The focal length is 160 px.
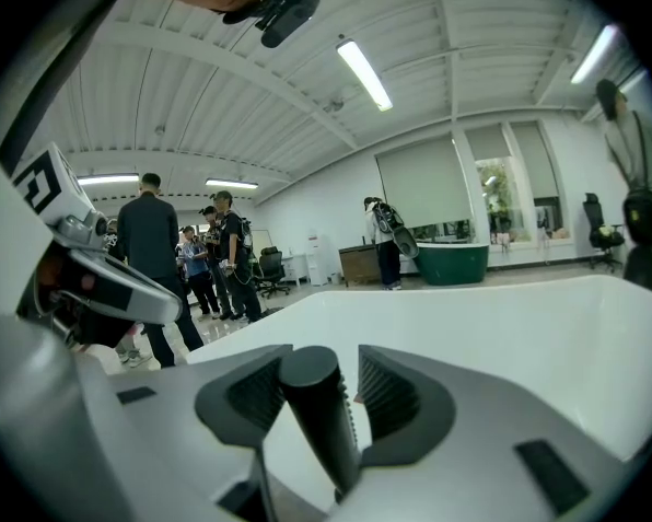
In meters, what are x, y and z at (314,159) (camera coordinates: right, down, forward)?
(-0.254, -2.300, 3.388)

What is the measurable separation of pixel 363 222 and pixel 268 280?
2.316m

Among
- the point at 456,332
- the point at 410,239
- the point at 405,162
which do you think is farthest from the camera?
the point at 405,162

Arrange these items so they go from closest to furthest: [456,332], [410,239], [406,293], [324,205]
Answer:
1. [456,332]
2. [406,293]
3. [410,239]
4. [324,205]

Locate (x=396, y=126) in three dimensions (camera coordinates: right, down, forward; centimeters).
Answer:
(128.3, -243.9, 238.4)

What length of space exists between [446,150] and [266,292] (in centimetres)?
457.2

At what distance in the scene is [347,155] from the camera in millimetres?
3276

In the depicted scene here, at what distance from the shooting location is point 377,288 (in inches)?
104.80

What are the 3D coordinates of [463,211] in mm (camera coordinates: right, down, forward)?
(2417, -869, 2370)

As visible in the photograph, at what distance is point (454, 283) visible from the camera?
6.685 ft

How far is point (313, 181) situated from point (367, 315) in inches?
153.97

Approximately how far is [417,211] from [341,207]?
1.586 meters

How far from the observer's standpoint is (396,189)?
9.690ft

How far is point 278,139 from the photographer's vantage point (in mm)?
2445

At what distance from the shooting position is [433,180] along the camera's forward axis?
8.348ft

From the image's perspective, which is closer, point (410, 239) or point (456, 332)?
point (456, 332)

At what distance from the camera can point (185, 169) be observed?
2.222 metres

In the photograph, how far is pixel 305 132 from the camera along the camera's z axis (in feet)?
7.959

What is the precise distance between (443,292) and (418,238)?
276.6 centimetres

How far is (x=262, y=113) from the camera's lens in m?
1.763

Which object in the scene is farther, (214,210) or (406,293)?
(214,210)

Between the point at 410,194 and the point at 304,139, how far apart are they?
2222 millimetres
